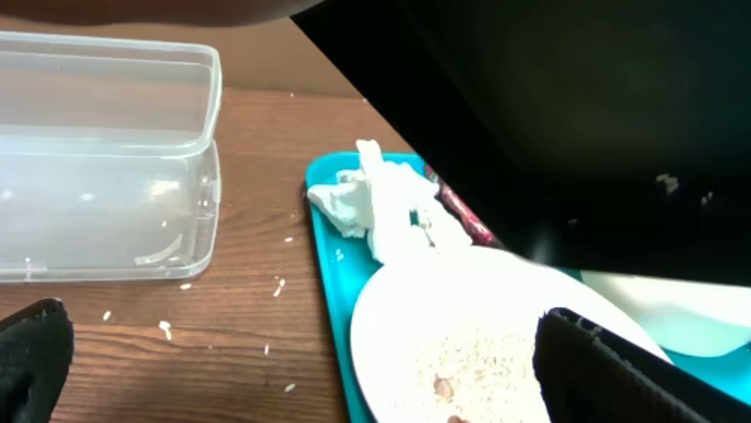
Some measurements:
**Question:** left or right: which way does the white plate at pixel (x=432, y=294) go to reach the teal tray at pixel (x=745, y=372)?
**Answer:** right

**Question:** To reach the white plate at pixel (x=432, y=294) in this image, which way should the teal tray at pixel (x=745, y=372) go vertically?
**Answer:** up

